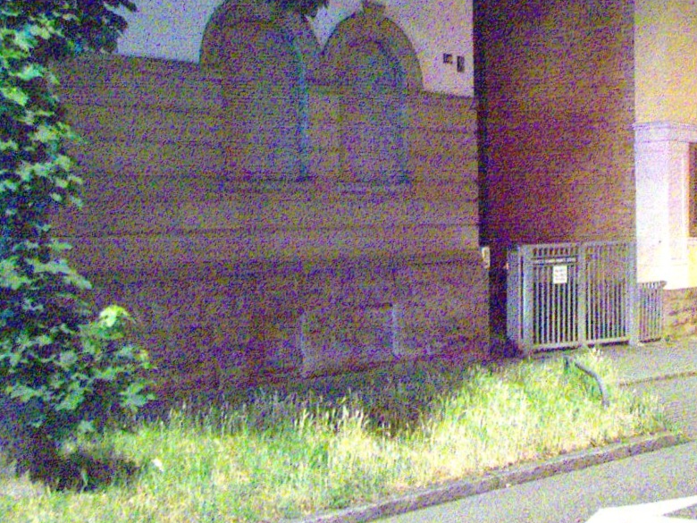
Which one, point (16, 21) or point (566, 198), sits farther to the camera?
point (566, 198)

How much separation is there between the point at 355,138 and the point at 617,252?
6947 mm

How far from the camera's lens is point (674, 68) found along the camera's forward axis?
14.7 m

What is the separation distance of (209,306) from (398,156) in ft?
10.7

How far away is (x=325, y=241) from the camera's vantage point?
9.83 m

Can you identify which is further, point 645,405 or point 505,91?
point 505,91

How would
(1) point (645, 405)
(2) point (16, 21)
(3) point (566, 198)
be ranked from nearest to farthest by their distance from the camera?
(2) point (16, 21)
(1) point (645, 405)
(3) point (566, 198)

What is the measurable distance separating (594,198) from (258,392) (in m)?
9.11

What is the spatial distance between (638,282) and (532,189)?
11.3ft

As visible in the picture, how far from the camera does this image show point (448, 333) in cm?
1110

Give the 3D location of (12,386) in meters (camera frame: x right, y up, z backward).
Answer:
(-1.82, -0.65, -4.79)

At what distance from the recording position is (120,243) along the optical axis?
823 centimetres

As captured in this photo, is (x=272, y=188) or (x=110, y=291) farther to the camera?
(x=272, y=188)

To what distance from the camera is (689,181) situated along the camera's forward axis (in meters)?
15.0

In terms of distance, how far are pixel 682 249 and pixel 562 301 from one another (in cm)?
331

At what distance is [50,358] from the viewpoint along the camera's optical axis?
4.98 meters

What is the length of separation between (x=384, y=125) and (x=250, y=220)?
2.35 m

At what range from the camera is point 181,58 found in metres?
8.58

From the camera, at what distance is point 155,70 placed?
842 cm

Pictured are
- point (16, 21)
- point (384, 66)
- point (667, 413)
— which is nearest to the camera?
point (16, 21)

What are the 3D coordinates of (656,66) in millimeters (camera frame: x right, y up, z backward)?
(5118, 3118, -14806)

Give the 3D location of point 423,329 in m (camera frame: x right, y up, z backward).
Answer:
(0.91, -0.79, -10.78)

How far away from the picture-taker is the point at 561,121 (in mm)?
16263
